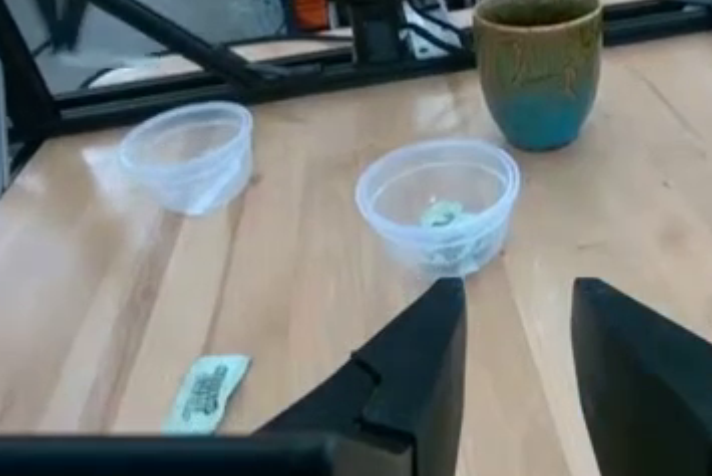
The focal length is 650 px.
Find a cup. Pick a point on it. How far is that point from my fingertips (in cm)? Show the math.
Where the fingertips would meet: pixel (515, 303), depth ≈ 10.9 cm
Cup: pixel (550, 41), depth ≈ 45.8 cm
Forward = object depth − fingertip depth = 45.8 − 10.9 = 34.9 cm
Right of the fingertips ≈ 5.9 cm
Down from the fingertips ≈ -12.6 cm
Distance = √(forward² + right² + down²) = √(34.9² + 5.9² + (-12.6)²) = 37.6 cm
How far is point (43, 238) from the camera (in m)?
0.51
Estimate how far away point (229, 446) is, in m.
0.04
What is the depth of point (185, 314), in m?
0.42
